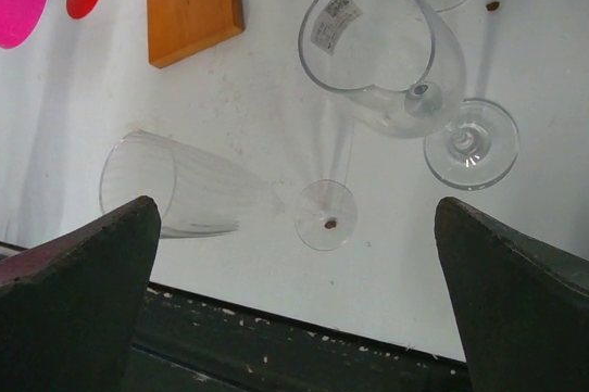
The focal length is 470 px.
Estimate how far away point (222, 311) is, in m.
0.430
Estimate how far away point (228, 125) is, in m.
0.473
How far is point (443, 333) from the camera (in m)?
0.334
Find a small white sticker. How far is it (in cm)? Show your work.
Position in the image: (335, 9)
Edges: (315, 46), (351, 0)
Apparent span = √((351 - 315)² + (46 - 0)²) = 58 px
Real span ≈ 2.3 cm
Depth = focal length × real span / apparent span = 470 × 2.3 / 58 = 18.6 cm
